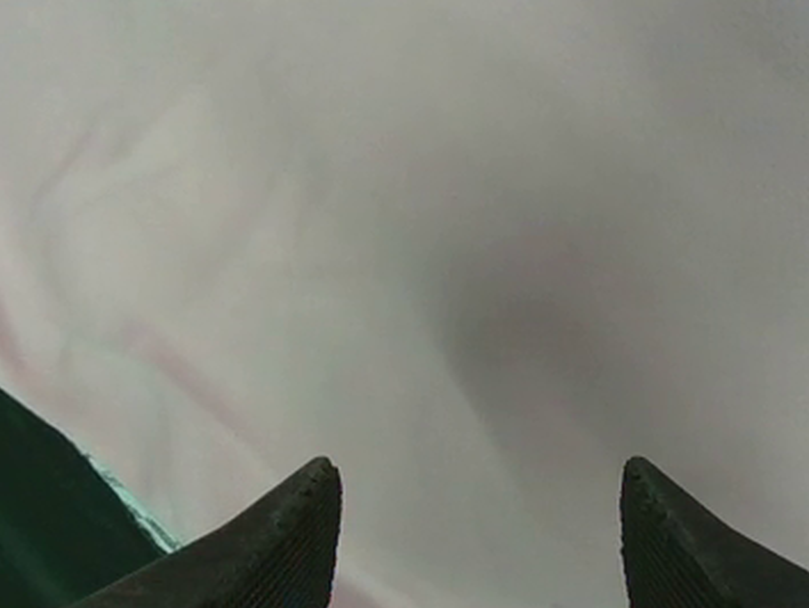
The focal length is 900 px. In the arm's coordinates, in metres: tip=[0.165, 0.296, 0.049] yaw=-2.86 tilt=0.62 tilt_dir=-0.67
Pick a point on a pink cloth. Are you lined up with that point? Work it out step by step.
Pink cloth: pixel (476, 154)
Spot straight below the gripper: (546, 401)
Error right in the image ~ -0.014 m
Error up in the image ~ 0.048 m
Image right, in the arm's axes = (cos(yaw), sin(yaw)) = (cos(-2.86), sin(-2.86)) = (-0.961, -0.278)
Image up, in the arm's axes = (-sin(yaw), cos(yaw)) = (0.278, -0.961)
Move = error right * image right + error up * image up = -0.014 * (-0.961, -0.278) + 0.048 * (0.278, -0.961) = (0.027, -0.042) m
New position = tip + move = (0.165, 0.296) + (0.027, -0.042) = (0.192, 0.254) m
Length of the move = sqrt(0.027**2 + (-0.042)**2) = 0.050 m
Lined up (within 0.02 m)? 0.050 >= 0.02, so no
